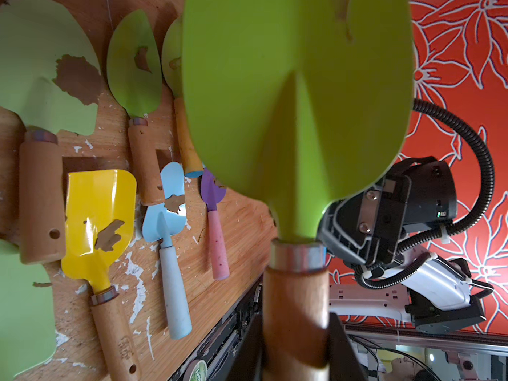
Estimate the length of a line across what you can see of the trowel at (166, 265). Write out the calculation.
Physical size ≈ 18.5 cm
Edges: (161, 171), (170, 336)
Apparent size = √((170 - 161)² + (336 - 171)²) = 165 px
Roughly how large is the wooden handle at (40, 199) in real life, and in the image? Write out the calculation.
Physical size ≈ 8.0 cm
Edges: (40, 141), (42, 262)
Apparent size = √((42 - 40)² + (262 - 141)²) = 121 px
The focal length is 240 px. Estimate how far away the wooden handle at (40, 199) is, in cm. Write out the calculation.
Distance = focal length × physical size / apparent size = 240 × 8.0 / 121 = 15.9 cm
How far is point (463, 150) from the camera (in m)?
0.729
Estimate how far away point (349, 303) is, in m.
0.515
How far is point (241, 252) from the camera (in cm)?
52.6
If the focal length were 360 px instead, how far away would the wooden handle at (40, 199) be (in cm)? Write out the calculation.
Distance = focal length × physical size / apparent size = 360 × 8.0 / 121 = 23.8 cm
